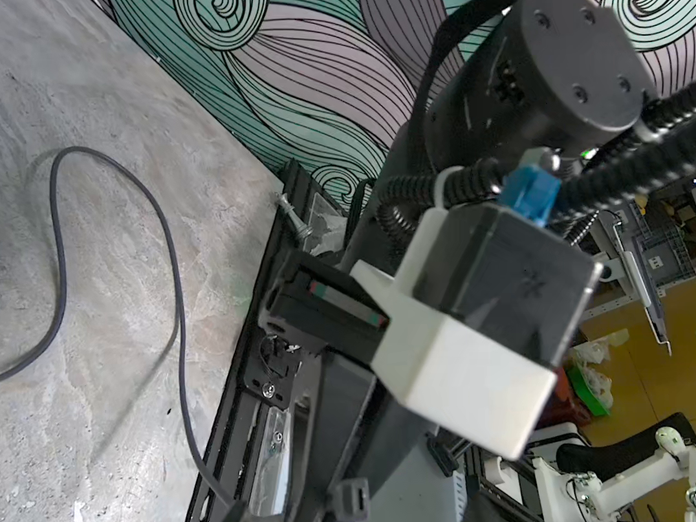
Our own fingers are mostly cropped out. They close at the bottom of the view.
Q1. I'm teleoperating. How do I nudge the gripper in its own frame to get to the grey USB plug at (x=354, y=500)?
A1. left: 0.1 inches / down: 1.9 inches / forward: 1.5 inches

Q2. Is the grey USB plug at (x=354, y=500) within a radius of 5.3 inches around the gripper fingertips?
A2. yes

